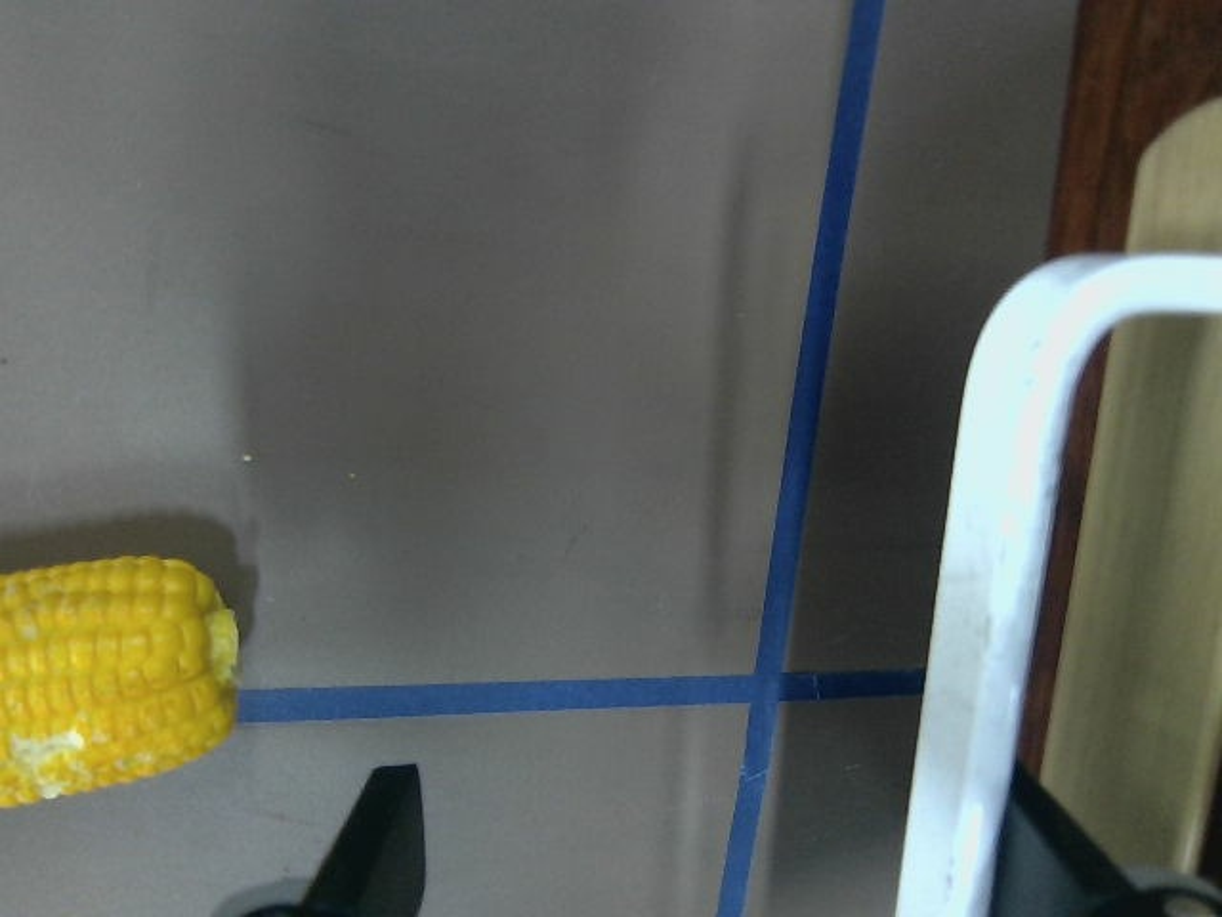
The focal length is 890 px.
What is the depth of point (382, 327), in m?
0.237
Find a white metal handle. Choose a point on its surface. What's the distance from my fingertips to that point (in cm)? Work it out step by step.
Where the fingertips would meet: at (684, 779), depth ≈ 16.0 cm
White metal handle: at (993, 575), depth ≈ 12.0 cm
Forward = object depth − fingertip depth = 12.0 − 16.0 = -4.0 cm
Right of the fingertips ≈ 3.9 cm
Down from the fingertips ≈ -4.2 cm
Total distance = √(forward² + right² + down²) = √((-4.0)² + 3.9² + (-4.2)²) = 7.0 cm
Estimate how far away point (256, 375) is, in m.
0.231
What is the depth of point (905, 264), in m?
0.277
